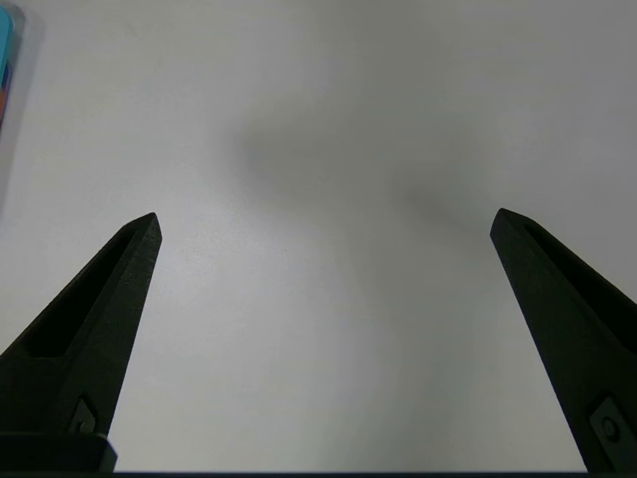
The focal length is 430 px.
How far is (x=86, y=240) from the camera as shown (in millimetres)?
232

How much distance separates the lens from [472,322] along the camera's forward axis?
270mm

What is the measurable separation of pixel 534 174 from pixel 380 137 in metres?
0.095

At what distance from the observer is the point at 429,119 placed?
245mm

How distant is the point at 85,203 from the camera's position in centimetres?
22.9

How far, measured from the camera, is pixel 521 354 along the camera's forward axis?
0.279 metres

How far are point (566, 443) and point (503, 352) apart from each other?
85mm

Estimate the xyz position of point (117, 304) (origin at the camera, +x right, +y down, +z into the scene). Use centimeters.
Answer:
(-4.3, 1.4, 8.9)

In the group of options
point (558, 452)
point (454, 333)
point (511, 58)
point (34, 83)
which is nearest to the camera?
point (34, 83)

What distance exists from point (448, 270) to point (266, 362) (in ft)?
0.399

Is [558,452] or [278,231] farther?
[558,452]

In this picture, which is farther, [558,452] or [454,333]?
[558,452]

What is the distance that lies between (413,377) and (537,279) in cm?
18.4

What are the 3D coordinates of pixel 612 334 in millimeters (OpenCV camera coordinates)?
(54, 18, 82)

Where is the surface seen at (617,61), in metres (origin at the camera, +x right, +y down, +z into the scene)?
(0.168, -0.100, 0.254)

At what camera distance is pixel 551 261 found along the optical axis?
10.3cm

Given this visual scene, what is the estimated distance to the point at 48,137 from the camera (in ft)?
0.722

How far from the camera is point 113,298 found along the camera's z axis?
88 millimetres

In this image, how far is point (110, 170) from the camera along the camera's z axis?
0.745 feet

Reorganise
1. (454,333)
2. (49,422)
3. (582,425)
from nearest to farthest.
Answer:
1. (49,422)
2. (582,425)
3. (454,333)

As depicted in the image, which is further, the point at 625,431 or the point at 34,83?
the point at 34,83

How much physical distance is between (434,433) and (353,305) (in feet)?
0.342

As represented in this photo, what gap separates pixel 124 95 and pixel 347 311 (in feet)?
0.563
